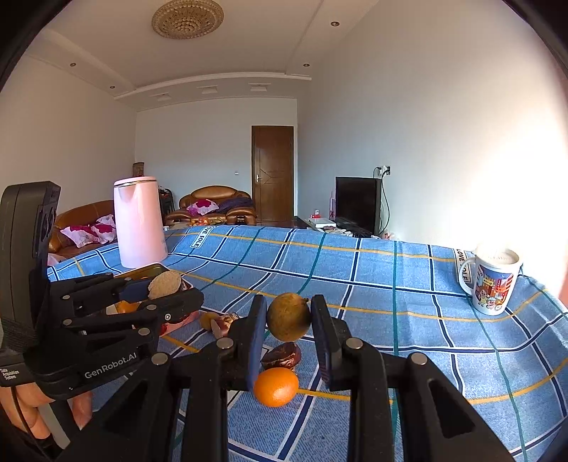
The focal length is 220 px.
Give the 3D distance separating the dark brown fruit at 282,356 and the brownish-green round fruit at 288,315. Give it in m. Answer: I'd say 0.099 m.
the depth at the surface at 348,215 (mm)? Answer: That's 1979 mm.
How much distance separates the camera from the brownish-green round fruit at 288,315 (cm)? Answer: Depth: 11.3 cm.
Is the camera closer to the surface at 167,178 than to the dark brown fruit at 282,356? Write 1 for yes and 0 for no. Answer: 0
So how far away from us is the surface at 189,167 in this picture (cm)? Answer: The camera is 390.4 cm from the surface at 189,167.
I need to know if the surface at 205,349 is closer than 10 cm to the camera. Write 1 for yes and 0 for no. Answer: 1
